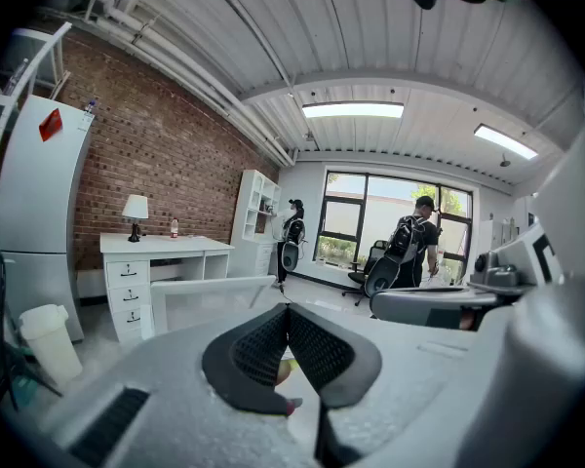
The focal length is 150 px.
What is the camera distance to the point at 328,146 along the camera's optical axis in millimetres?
2841

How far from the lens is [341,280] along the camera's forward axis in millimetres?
2933

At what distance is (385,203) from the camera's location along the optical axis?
2911mm

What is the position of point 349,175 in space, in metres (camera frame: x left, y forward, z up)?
(-1.334, 3.179, 1.368)

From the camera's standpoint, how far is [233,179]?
2.243 metres

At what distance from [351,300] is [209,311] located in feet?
8.221

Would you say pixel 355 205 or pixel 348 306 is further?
pixel 355 205

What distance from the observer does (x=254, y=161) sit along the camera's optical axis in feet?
8.626

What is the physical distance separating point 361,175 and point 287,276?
2812 mm

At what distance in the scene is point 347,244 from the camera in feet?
10.447

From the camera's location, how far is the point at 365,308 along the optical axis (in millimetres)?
2120

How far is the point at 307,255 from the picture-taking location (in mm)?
3224

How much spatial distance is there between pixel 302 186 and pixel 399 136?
7.191 ft

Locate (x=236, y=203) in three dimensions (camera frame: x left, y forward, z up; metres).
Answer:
(0.968, 2.413, 0.532)

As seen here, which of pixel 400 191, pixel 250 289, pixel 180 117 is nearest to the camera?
pixel 250 289

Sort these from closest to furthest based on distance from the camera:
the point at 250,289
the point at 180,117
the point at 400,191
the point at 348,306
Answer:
the point at 250,289 → the point at 180,117 → the point at 348,306 → the point at 400,191

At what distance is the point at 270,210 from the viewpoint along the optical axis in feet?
9.679

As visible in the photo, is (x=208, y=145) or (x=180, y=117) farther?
(x=208, y=145)

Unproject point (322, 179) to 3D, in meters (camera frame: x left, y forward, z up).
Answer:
(-0.676, 3.182, 1.222)

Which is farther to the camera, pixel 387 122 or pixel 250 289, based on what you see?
pixel 387 122

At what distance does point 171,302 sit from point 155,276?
1.347 m

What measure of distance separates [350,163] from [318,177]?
0.777m

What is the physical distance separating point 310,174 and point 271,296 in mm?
2718
